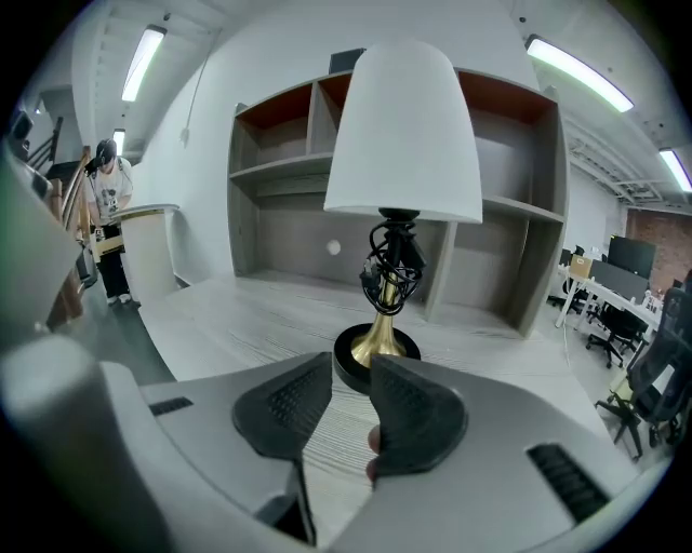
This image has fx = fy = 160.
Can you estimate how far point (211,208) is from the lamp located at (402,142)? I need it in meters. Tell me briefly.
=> 1.046 metres or so.
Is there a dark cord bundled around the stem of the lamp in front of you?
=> Yes, there is.
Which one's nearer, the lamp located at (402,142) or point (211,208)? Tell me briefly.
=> The lamp located at (402,142), it seems.
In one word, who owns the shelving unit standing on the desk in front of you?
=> Unknown
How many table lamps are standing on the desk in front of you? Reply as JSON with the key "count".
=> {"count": 1}
